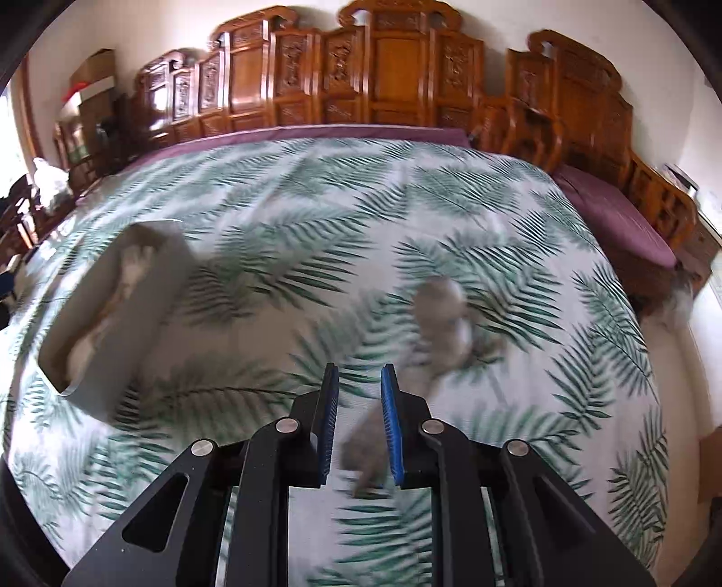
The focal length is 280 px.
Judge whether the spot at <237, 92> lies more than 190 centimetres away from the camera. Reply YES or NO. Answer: NO
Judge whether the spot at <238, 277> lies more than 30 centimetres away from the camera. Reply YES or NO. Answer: NO
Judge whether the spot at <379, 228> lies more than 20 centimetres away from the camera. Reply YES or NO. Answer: YES
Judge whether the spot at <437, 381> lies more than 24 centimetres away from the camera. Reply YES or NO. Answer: NO
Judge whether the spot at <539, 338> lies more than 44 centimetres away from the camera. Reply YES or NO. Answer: NO
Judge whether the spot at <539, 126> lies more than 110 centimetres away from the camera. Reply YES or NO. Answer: NO
